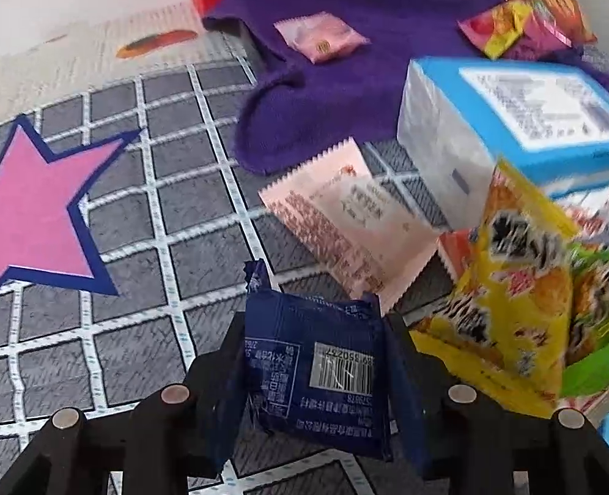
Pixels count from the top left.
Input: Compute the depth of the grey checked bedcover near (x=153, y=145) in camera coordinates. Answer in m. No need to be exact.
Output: 0.21 meters
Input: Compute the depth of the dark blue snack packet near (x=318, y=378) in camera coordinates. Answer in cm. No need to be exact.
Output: 9 centimeters
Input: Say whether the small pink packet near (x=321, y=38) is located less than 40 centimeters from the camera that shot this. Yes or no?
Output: yes
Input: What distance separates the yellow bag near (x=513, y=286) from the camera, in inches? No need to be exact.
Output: 4 inches
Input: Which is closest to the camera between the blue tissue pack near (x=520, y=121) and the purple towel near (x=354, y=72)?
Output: the blue tissue pack
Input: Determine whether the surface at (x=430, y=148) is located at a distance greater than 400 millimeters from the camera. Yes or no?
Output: no
